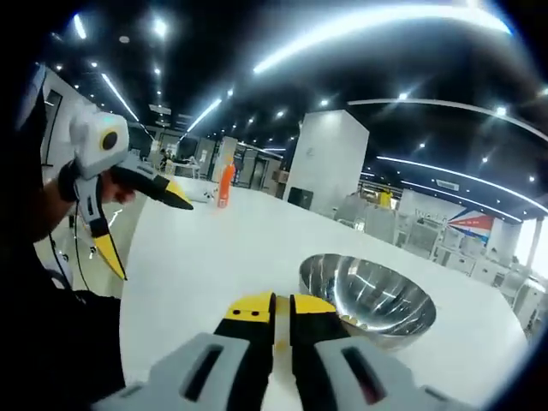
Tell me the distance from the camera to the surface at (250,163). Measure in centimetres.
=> approx. 575 cm
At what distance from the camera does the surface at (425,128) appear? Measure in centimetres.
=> approx. 254 cm
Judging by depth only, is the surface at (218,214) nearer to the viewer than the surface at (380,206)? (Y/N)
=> Y
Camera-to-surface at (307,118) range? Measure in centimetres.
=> approx. 353 cm
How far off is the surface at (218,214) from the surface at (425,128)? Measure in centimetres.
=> approx. 400 cm
